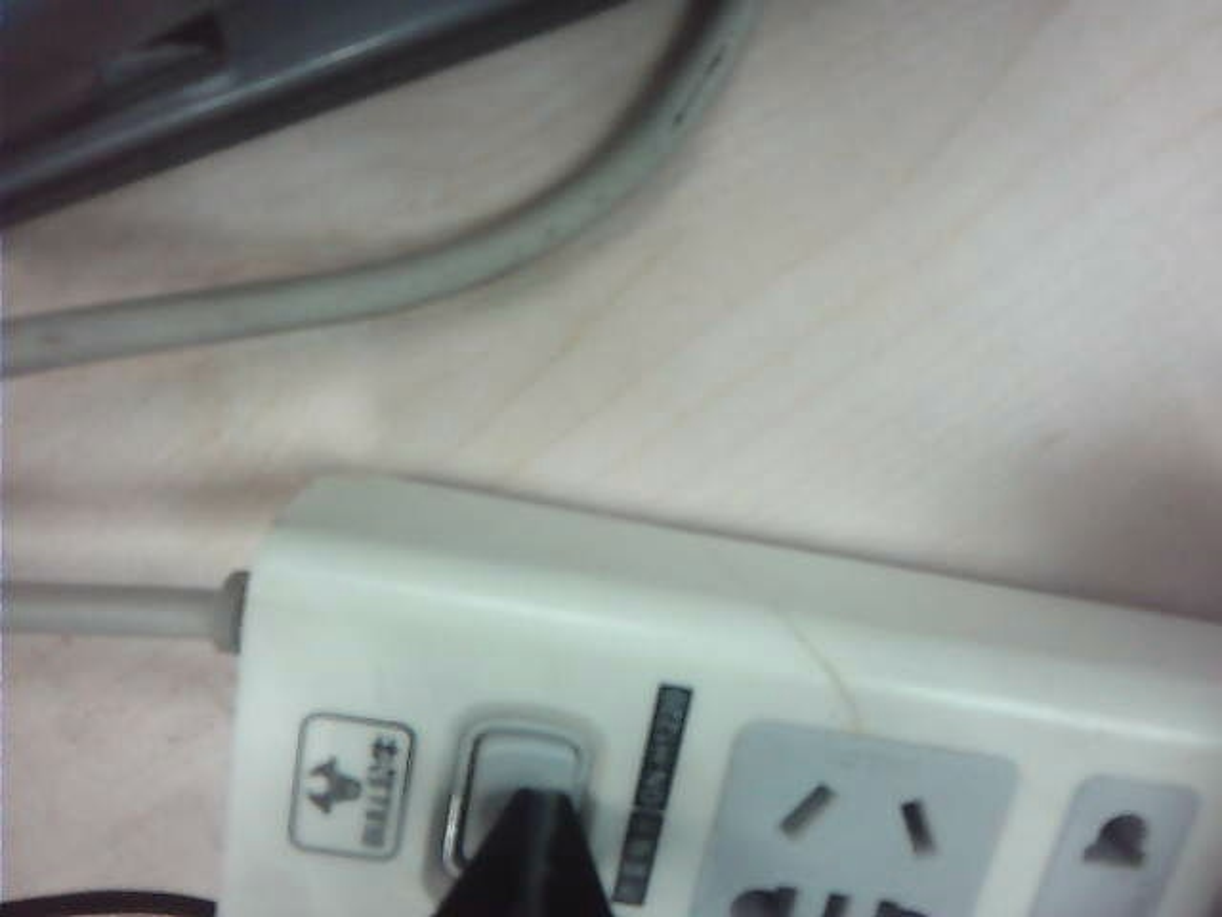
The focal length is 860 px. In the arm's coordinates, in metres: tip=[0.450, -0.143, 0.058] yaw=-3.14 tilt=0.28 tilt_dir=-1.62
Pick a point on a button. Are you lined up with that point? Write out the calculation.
Button: at (510, 784)
Spot straight below the gripper: (562, 662)
Offset right in the image ≈ -0.003 m
Offset up in the image ≈ 0.003 m
Image right, in the arm's axes = (cos(yaw), sin(yaw)) = (cos(-3.14), sin(-3.14)) = (-1.000, -0.002)
Image up, in the arm's axes = (-sin(yaw), cos(yaw)) = (0.002, -1.000)
Move = offset right × image right + offset up × image up = -0.003 × (-1.000, -0.002) + 0.003 × (0.002, -1.000) = (0.003, -0.003) m
Target = tip + move = (0.450, -0.143) + (0.003, -0.003) = (0.453, -0.146) m
Length of the move = √(0.003² + (-0.003)²) = 0.004 m
Lined up (within 0.02 m)? 0.004 < 0.02, so yes
